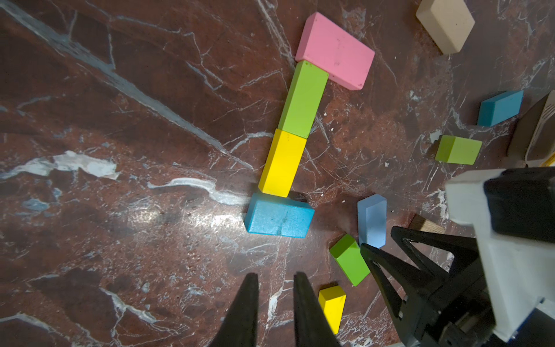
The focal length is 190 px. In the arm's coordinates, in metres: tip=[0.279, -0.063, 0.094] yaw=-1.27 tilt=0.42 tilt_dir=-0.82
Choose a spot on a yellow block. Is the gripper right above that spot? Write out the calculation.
Yellow block: pixel (288, 143)
Where the gripper would land: (240, 206)
Error right in the picture ≈ 0.038 m
Error up in the picture ≈ 0.052 m
Picture right, in the arm's axes = (cos(yaw), sin(yaw)) = (cos(-1.27), sin(-1.27)) = (0.296, -0.955)
Picture up, in the arm's axes = (-sin(yaw), cos(yaw)) = (0.955, 0.296)
Move = error right · picture right + error up · picture up = 0.038 · (0.296, -0.955) + 0.052 · (0.955, 0.296) = (0.061, -0.021) m
Goal = tip + move = (0.279, -0.063) + (0.061, -0.021) = (0.340, -0.084) m
Length of the move = √(0.061² + (-0.021)²) = 0.065 m
Lined up (within 0.02 m)? 0.065 ≥ 0.02, so no
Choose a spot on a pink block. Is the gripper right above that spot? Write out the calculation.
Pink block: pixel (328, 47)
Where the gripper would land: (240, 206)
Error right in the picture ≈ 0.068 m
Error up in the picture ≈ 0.118 m
Picture right, in the arm's axes = (cos(yaw), sin(yaw)) = (cos(-1.27), sin(-1.27)) = (0.296, -0.955)
Picture up, in the arm's axes = (-sin(yaw), cos(yaw)) = (0.955, 0.296)
Move = error right · picture right + error up · picture up = 0.068 · (0.296, -0.955) + 0.118 · (0.955, 0.296) = (0.133, -0.030) m
Goal = tip + move = (0.279, -0.063) + (0.133, -0.030) = (0.412, -0.093) m
Length of the move = √(0.133² + (-0.030)²) = 0.136 m
Lined up (within 0.02 m)? 0.136 ≥ 0.02, so no
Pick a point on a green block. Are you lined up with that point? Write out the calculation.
Green block: pixel (309, 77)
Where the gripper would land: (240, 206)
Error right in the picture ≈ 0.055 m
Error up in the picture ≈ 0.098 m
Picture right, in the arm's axes = (cos(yaw), sin(yaw)) = (cos(-1.27), sin(-1.27)) = (0.296, -0.955)
Picture up, in the arm's axes = (-sin(yaw), cos(yaw)) = (0.955, 0.296)
Move = error right · picture right + error up · picture up = 0.055 · (0.296, -0.955) + 0.098 · (0.955, 0.296) = (0.110, -0.024) m
Goal = tip + move = (0.279, -0.063) + (0.110, -0.024) = (0.389, -0.087) m
Length of the move = √(0.110² + (-0.024)²) = 0.113 m
Lined up (within 0.02 m)? 0.113 ≥ 0.02, so no
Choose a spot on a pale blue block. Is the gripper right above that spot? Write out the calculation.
Pale blue block: pixel (373, 206)
Where the gripper would land: (240, 206)
Error right in the picture ≈ 0.139 m
Error up in the picture ≈ -0.017 m
Picture right, in the arm's axes = (cos(yaw), sin(yaw)) = (cos(-1.27), sin(-1.27)) = (0.296, -0.955)
Picture up, in the arm's axes = (-sin(yaw), cos(yaw)) = (0.955, 0.296)
Move = error right · picture right + error up · picture up = 0.139 · (0.296, -0.955) + (-0.017) · (0.955, 0.296) = (0.025, -0.138) m
Goal = tip + move = (0.279, -0.063) + (0.025, -0.138) = (0.304, -0.201) m
Length of the move = √(0.025² + (-0.138)²) = 0.140 m
Lined up (within 0.02 m)? 0.140 ≥ 0.02, so no
